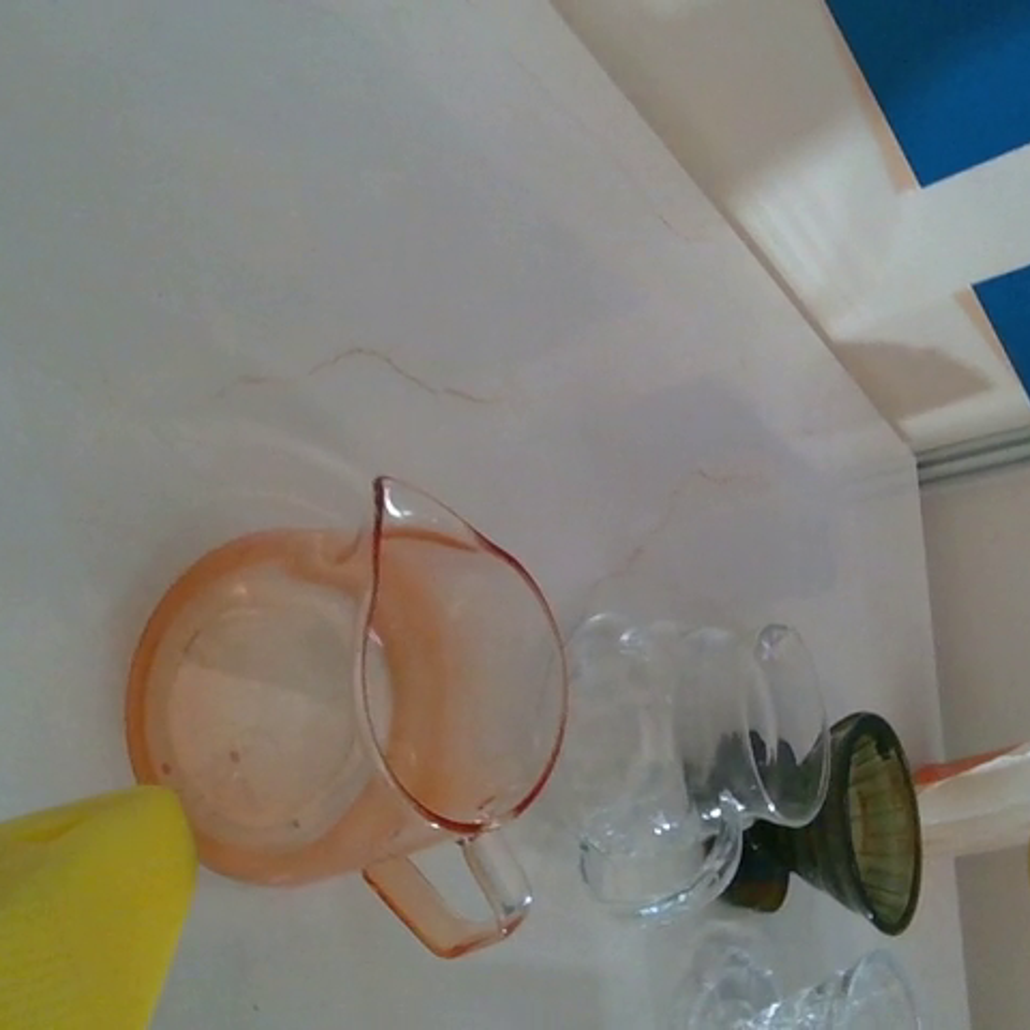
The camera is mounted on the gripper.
> need width of the pitcher at (329, 739)
No need to be exact.
5 in
> What's the camera depth reading for the pitcher at (329, 739)? No need to be exact.
11 in
